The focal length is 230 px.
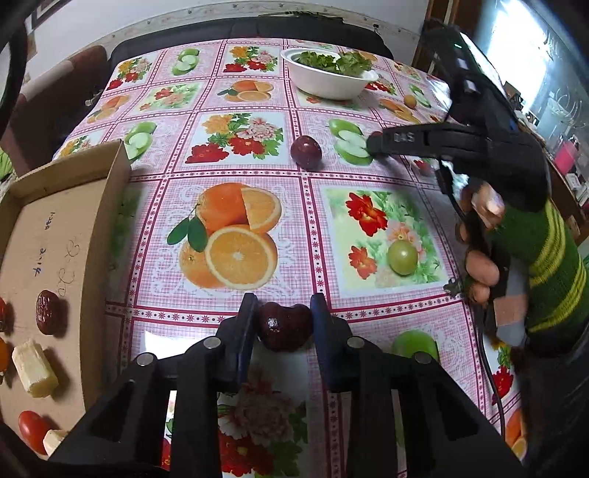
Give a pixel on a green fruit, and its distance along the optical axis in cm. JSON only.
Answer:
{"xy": [402, 257], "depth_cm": 13.2}

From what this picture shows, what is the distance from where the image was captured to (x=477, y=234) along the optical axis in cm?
11.9

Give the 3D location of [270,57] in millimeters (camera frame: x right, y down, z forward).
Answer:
(-24, -323, 302)

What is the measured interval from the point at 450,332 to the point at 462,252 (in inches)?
3.10

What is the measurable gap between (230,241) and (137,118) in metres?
0.235

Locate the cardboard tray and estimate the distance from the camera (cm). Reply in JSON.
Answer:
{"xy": [107, 221], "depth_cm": 12.0}

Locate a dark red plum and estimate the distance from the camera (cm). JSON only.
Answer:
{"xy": [284, 325], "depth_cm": 10.0}

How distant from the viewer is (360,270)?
14.0 cm

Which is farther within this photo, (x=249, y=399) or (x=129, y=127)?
(x=129, y=127)

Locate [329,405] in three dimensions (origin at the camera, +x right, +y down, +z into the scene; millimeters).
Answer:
(24, 86, 95)

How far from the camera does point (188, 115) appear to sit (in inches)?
8.69

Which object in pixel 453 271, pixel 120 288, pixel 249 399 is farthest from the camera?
pixel 453 271

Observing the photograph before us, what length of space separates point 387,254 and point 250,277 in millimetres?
91

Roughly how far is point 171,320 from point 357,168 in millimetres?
190

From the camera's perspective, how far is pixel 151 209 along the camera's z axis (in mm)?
150

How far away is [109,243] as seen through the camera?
12.5 cm

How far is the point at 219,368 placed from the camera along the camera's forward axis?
0.223 ft

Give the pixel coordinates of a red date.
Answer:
(48, 311)

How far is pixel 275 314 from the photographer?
0.103 m

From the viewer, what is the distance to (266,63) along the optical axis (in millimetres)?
299

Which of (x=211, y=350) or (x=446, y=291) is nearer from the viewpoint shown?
(x=211, y=350)
